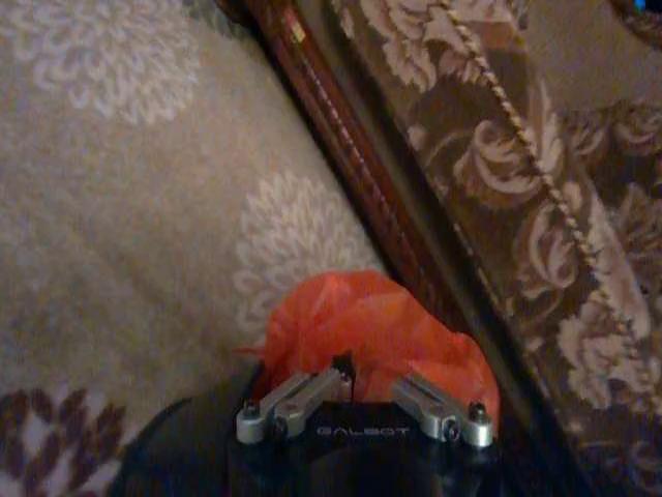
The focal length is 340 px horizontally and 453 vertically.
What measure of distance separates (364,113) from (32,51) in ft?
1.811

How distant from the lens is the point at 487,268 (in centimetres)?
65.2

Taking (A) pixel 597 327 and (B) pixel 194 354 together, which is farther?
(A) pixel 597 327

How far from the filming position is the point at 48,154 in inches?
17.62

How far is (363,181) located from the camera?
782mm

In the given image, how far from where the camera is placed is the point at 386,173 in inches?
30.15

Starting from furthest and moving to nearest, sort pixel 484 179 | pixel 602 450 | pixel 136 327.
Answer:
pixel 602 450 > pixel 484 179 > pixel 136 327

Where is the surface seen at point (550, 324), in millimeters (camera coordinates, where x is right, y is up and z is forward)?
(419, -105, 652)

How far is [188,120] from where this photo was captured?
62.5 cm

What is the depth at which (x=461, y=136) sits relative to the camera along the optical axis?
1.932 feet

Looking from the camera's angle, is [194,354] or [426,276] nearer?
[194,354]

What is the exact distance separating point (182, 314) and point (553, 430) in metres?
0.849

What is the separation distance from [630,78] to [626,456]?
3.352 ft

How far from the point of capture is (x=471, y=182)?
1.999ft

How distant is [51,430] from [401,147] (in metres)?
0.656

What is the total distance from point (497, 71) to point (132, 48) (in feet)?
2.045

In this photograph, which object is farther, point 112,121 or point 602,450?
point 602,450

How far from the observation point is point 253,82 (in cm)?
78.3

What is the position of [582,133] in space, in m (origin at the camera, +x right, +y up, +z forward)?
(0.790, 0.287, 1.067)

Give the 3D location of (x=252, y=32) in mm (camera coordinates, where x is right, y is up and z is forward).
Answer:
(-205, 410, 833)

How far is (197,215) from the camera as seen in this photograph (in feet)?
1.900

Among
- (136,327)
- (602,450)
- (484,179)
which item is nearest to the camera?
(136,327)

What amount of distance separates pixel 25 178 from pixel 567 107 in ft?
4.847
